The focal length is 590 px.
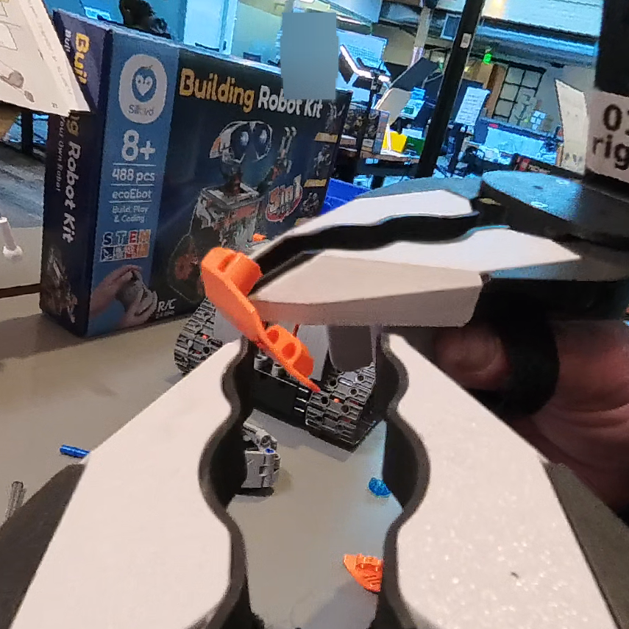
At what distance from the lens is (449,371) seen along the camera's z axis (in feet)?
0.59

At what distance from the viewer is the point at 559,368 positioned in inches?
7.16

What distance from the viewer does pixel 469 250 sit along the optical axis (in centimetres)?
17.4

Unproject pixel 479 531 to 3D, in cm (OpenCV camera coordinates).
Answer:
(2.3, 3.0, 7.7)

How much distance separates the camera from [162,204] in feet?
1.65

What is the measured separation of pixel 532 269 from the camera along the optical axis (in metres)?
0.17

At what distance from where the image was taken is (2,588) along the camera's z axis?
6.9 cm

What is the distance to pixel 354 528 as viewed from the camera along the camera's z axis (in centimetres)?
33.7

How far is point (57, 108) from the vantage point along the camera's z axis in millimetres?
394

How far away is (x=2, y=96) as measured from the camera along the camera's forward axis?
363 millimetres

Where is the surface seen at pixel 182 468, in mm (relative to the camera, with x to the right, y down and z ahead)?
(-20, 25, 90)

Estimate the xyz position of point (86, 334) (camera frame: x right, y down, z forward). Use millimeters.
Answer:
(-186, 22, 489)
